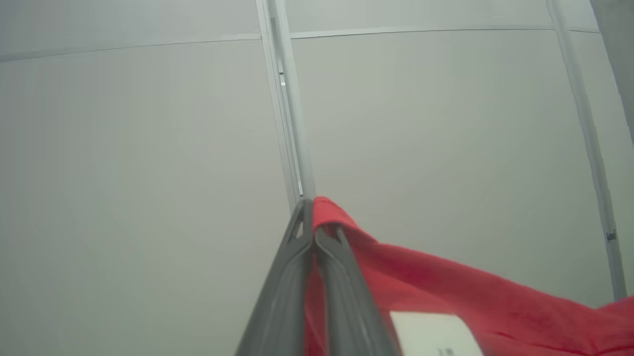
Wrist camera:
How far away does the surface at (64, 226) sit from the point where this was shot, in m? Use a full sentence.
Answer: The estimated depth of the surface at (64, 226) from the camera is 0.523 meters.
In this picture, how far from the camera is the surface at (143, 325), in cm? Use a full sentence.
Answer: The range from the camera to the surface at (143, 325) is 54.4 centimeters.
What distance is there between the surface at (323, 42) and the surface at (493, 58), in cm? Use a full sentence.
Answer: In the real scene, the surface at (323, 42) and the surface at (493, 58) are separated by 51.9 centimeters, point to point.
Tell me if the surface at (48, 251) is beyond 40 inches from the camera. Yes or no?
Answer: no
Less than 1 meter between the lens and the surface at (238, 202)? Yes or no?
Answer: yes
